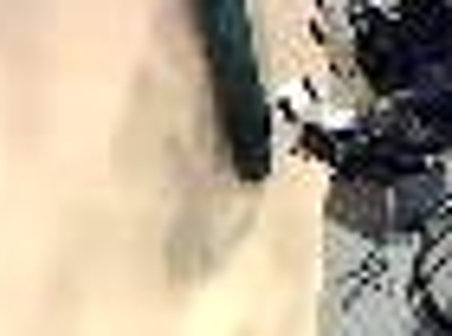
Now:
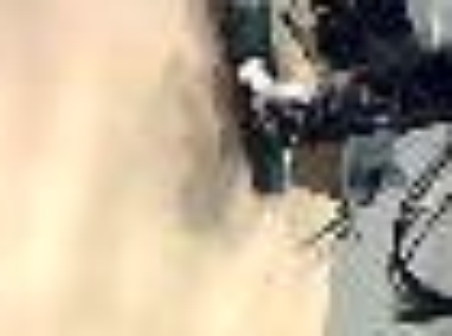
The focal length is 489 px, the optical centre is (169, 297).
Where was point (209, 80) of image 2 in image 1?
[194, 80]
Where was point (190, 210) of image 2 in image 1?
[176, 201]
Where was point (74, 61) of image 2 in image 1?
[55, 53]
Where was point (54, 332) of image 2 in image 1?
[40, 321]
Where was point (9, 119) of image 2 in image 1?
out of view
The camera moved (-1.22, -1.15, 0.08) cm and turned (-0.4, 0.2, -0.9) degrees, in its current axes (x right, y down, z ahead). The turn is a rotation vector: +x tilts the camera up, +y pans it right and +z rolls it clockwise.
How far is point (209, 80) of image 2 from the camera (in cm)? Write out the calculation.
Match in image 1: (194, 80)
Lens distortion: too large to triangulate
Depth by eye ≈ 42.9 cm
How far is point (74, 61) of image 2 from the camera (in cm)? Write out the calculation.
Match in image 1: (55, 53)
Lens distortion: too large to triangulate
Depth by eye ≈ 31.0 cm
